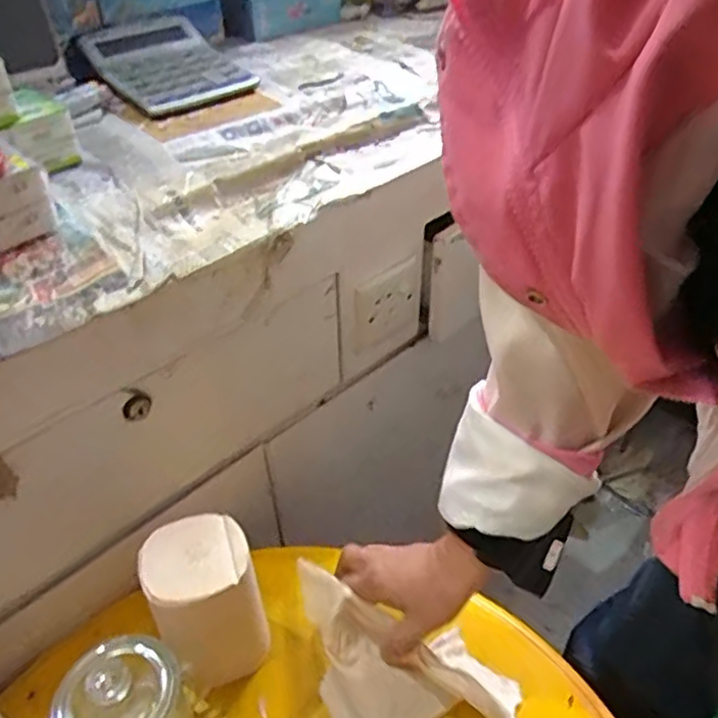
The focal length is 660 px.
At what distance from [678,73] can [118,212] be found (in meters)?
0.464

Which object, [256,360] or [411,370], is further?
[411,370]

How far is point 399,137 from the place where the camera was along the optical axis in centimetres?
71.2

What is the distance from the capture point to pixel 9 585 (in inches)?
20.84

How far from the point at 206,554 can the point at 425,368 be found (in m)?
0.431

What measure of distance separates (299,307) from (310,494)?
0.268 meters

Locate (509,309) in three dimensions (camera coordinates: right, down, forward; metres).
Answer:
(0.099, -0.032, 0.436)

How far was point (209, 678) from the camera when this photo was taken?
1.758 ft

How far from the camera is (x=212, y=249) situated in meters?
0.543

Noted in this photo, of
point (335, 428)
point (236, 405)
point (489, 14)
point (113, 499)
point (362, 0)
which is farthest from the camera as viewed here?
point (362, 0)

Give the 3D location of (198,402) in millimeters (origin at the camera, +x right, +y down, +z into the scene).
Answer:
(-145, 40, 598)

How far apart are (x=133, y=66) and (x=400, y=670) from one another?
0.668 m

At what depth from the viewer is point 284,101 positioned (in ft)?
2.333

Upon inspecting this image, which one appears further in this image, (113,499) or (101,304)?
(113,499)

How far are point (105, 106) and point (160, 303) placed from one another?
298 millimetres

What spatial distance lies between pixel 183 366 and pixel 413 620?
0.278m

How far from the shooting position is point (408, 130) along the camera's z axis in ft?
2.358

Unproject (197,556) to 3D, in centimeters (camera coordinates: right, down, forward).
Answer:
(-12.2, 14.9, 49.9)

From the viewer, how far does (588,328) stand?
287 mm

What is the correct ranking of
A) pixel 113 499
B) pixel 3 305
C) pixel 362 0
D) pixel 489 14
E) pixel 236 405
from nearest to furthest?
pixel 489 14, pixel 3 305, pixel 113 499, pixel 236 405, pixel 362 0

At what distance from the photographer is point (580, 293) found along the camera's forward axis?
0.271 m

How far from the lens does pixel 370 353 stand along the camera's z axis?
75.8 centimetres
